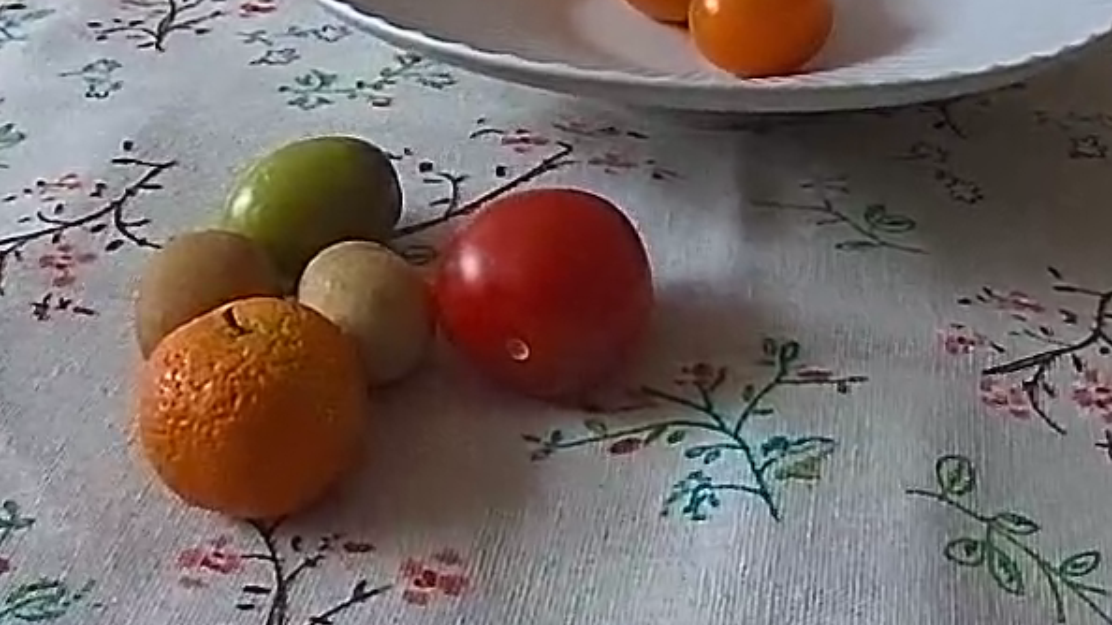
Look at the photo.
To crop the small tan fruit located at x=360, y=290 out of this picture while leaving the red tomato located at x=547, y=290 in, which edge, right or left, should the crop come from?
Left
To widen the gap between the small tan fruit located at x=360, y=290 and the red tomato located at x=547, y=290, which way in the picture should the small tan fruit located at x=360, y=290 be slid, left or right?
Left
